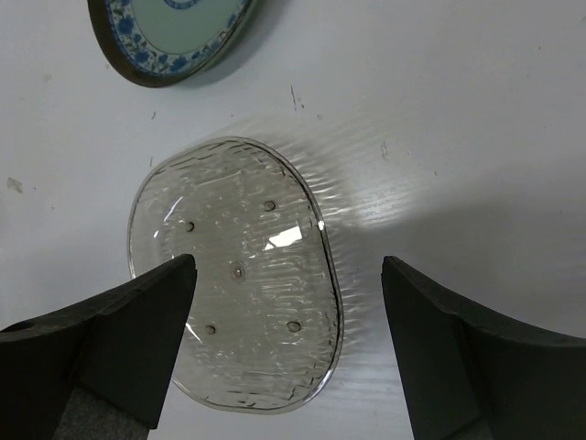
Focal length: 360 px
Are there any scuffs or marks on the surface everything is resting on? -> Yes, a few small dark ones
How far from the camera would you say point (422, 125) is? No need to be exact. -> Approx. 6 inches
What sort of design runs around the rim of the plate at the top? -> A blue floral pattern
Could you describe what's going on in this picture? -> A clear, rounded-square plastic dish with small bumps lies on a scuffed white surface, with two dark gripper fingers reaching in from the bottom corners. Part of a pale green plate with a blue decorated rim shows at the top left. Light passing through the clear dish casts bright ripples on the surface to its right.
